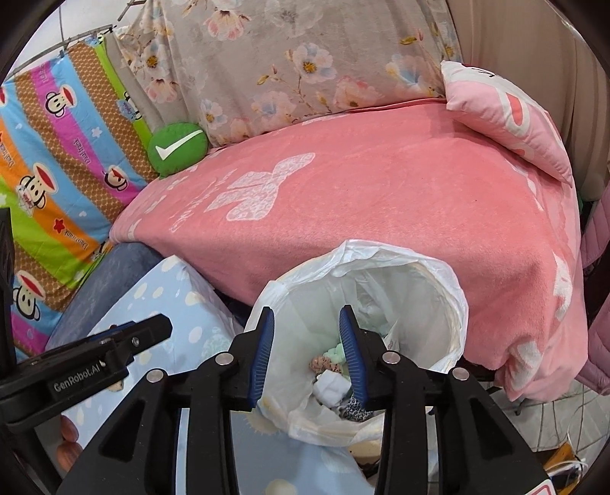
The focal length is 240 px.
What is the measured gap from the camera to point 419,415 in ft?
0.165

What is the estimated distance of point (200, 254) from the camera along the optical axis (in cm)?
51.3

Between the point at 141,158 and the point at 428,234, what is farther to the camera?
the point at 141,158

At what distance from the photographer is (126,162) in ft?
2.944

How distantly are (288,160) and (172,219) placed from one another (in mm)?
360

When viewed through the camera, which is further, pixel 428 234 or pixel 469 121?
pixel 469 121

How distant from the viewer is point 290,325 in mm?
334

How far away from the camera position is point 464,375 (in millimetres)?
63

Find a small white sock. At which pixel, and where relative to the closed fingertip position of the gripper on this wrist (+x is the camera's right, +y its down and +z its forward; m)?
(331, 386), offset (0.039, 0.171, 0.205)

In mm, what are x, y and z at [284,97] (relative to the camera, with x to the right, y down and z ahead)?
(-90, -648, 808)

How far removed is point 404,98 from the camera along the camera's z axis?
647 millimetres

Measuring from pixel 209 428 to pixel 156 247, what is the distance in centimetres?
78.6

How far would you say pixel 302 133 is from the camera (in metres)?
0.738

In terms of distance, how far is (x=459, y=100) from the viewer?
0.325 m

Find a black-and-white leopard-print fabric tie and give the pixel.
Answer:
(354,409)

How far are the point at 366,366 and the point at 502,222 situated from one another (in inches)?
11.75

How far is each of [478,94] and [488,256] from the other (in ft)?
1.228

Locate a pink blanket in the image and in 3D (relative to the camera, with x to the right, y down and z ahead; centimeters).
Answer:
(381, 198), at (11.7, -9.0, 34.9)

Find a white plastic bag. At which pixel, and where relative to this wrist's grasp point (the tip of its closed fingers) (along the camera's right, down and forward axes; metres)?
(438, 289), offset (0.151, 0.002, 0.111)

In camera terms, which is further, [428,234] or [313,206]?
[313,206]

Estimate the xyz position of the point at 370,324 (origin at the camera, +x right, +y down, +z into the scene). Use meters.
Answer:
(0.114, 0.121, 0.399)
